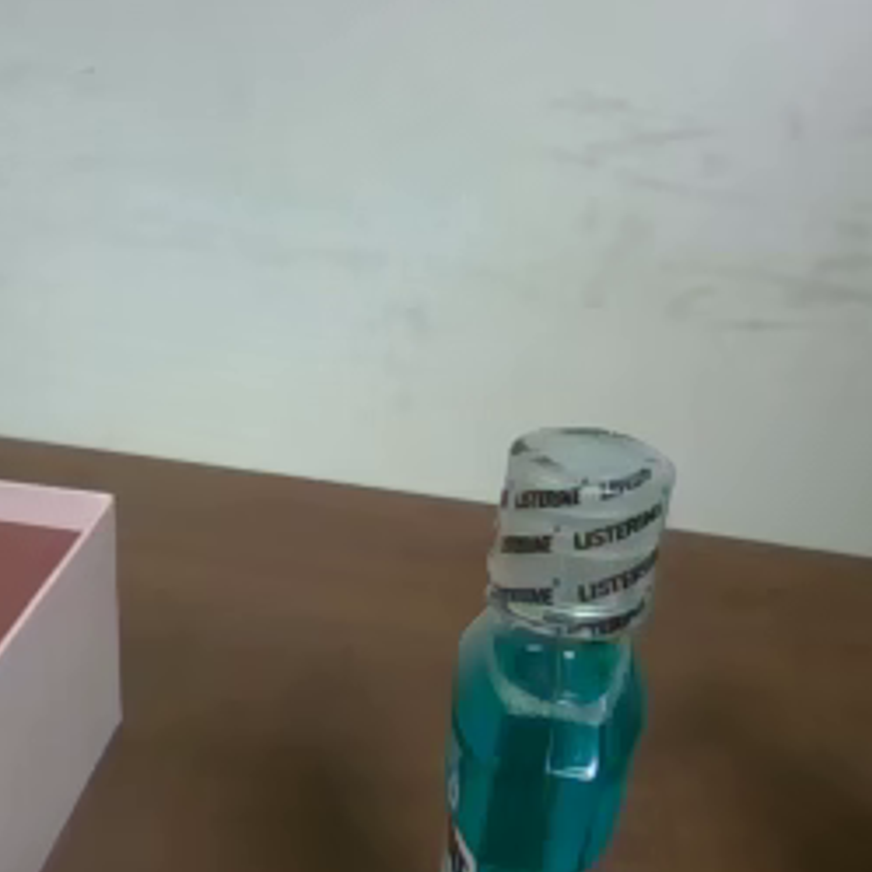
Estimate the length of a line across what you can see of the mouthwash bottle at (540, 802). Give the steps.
Real size ≈ 3.4 cm
Edges: (444, 787), (617, 814)
Apparent size = √((617 − 444)² + (814 − 787)²) = 175 px
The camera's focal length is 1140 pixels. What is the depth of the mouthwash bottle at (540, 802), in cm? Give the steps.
Depth = focal length × real size / apparent size = 1140 × 3.4 / 175 = 22.1 cm
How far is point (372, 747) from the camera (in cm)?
42.7
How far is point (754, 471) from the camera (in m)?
0.591
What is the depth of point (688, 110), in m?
0.519
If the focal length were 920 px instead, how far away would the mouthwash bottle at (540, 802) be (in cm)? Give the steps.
Depth = focal length × real size / apparent size = 920 × 3.4 / 175 = 17.9 cm
